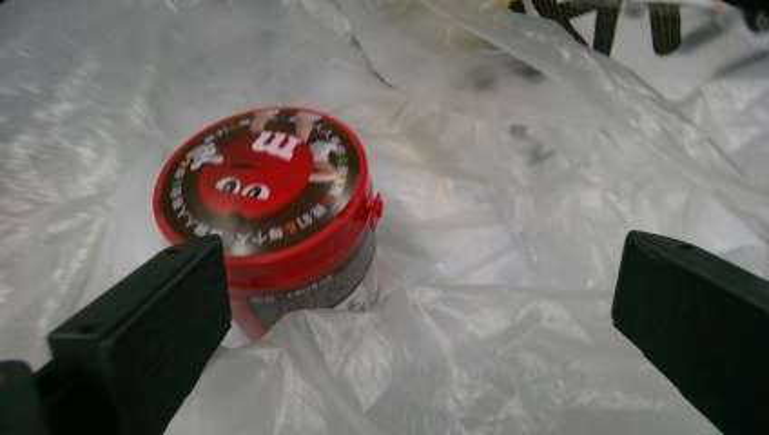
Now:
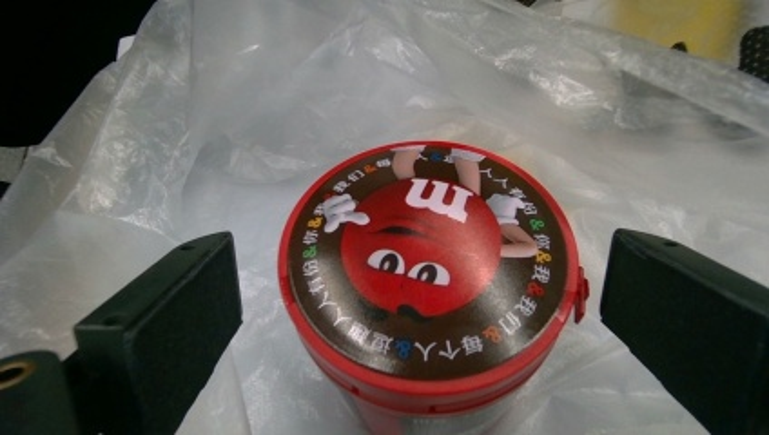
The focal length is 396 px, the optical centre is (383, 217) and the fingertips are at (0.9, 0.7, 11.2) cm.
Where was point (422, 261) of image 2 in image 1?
[253, 184]
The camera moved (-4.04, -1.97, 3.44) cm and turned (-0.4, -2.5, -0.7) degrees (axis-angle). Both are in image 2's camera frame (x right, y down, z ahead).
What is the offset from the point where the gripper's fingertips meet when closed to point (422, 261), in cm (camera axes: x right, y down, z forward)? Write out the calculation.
In image 1: (253, 184)
Lens distortion: small
Corrected for the turn = (253, 184) rotated by (0.4, 2.5, 0.7) degrees = (272, 180)
Disparity in x = 272 − 422 = -150 px
Pixels from centre = 272 − 383 = -111 px
Depth = (focal length × move right − pixels from centre × move ahead) / disparity = (396 × (-4.04) − (-111) × 3.44) / (-150) = (-1599.84 − (-381.84)) / (-150) = -1218 / (-150) = 8.1 cm
Right of the camera = (x − centre x) × depth / focal length = (422 − 383) × 8.1 / 396 = 0.8 cm
Down from the camera = (y − centre y) × depth / focal length = (261 − 217) × 8.1 / 396 = 0.9 cm
Offset = (right, down, depth) − fingertips = (0.8, 0.9, 8.1) − (0.9, 0.7, 11.2) = (-0.1, 0.2, -3.1) cm
Is that point where the fingertips would close? maybe
